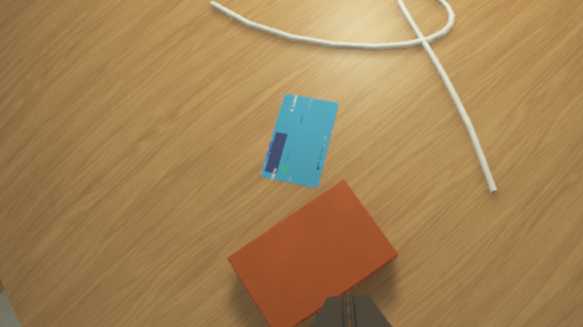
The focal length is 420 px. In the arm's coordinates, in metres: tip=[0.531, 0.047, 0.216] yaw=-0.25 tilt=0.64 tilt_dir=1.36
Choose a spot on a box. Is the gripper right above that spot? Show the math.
Box: pixel (312, 258)
Spot straight below the gripper: (355, 305)
Gap right in the image: about -0.031 m
Gap up in the image: about 0.038 m
Image right, in the arm's axes = (cos(yaw), sin(yaw)) = (cos(-0.25), sin(-0.25)) = (0.969, -0.247)
Image up, in the arm's axes = (-sin(yaw), cos(yaw)) = (0.247, 0.969)
Move = gap right * image right + gap up * image up = -0.031 * (0.969, -0.247) + 0.038 * (0.247, 0.969) = (-0.021, 0.044) m
Target = tip + move = (0.531, 0.047) + (-0.021, 0.044) = (0.510, 0.091) m
Distance to move = sqrt((-0.021)^2 + 0.044^2) = 0.049 m
Lined up (within 0.02 m)? 0.049 >= 0.02, so no
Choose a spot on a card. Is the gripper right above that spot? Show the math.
Card: pixel (300, 140)
Spot straight below the gripper: (355, 305)
Gap right in the image: about -0.043 m
Gap up in the image: about 0.150 m
Image right, in the arm's axes = (cos(yaw), sin(yaw)) = (cos(-0.25), sin(-0.25)) = (0.969, -0.247)
Image up, in the arm's axes = (-sin(yaw), cos(yaw)) = (0.247, 0.969)
Move = gap right * image right + gap up * image up = -0.043 * (0.969, -0.247) + 0.150 * (0.247, 0.969) = (-0.005, 0.156) m
Target = tip + move = (0.531, 0.047) + (-0.005, 0.156) = (0.526, 0.203) m
Distance to move = sqrt((-0.005)^2 + 0.156^2) = 0.156 m
Lined up (within 0.02 m)? 0.156 >= 0.02, so no
